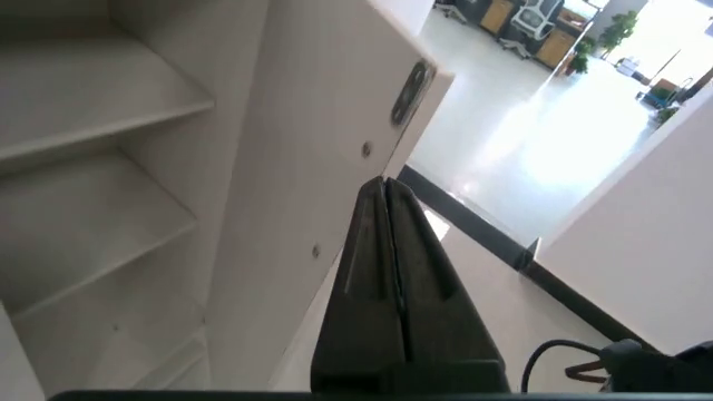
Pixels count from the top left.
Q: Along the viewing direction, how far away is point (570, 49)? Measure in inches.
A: 174in, roughly.
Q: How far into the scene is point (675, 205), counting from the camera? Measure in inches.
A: Around 43in.
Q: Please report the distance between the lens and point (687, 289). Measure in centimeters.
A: Maybe 116cm.
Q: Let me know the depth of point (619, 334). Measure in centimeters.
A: Close to 131cm.
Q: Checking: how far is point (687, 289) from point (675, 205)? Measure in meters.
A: Roughly 0.30m.
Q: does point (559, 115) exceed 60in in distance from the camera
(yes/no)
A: Yes.
